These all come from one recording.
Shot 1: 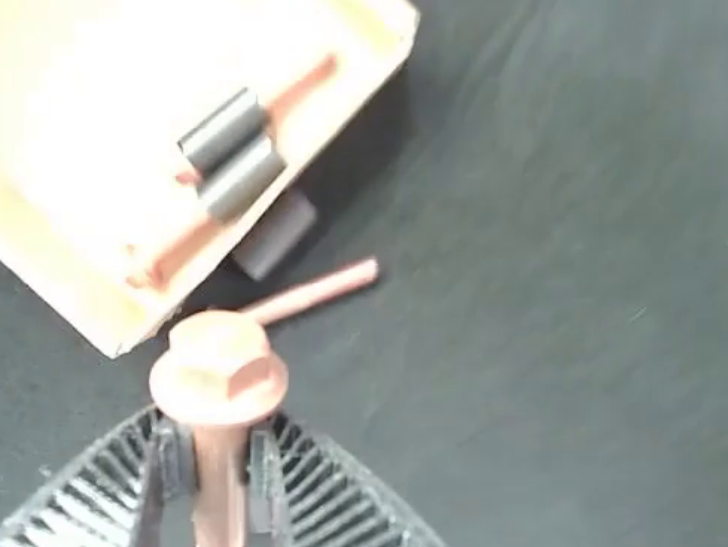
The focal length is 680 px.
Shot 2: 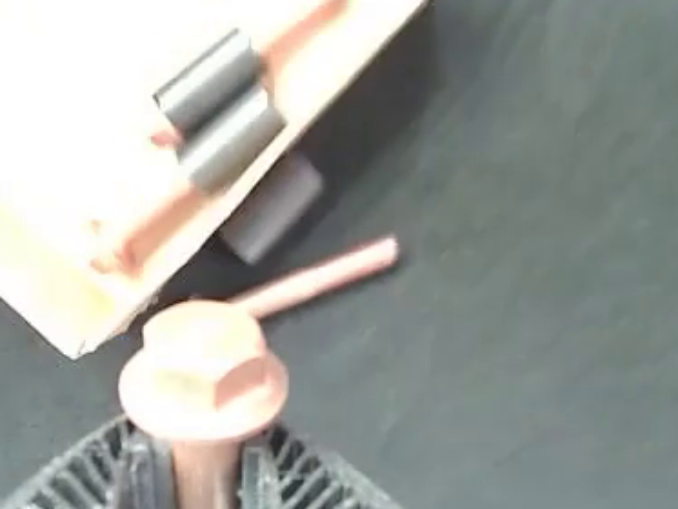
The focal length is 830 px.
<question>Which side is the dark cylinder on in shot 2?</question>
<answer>left</answer>
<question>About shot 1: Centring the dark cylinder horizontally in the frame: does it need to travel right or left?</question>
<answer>right</answer>
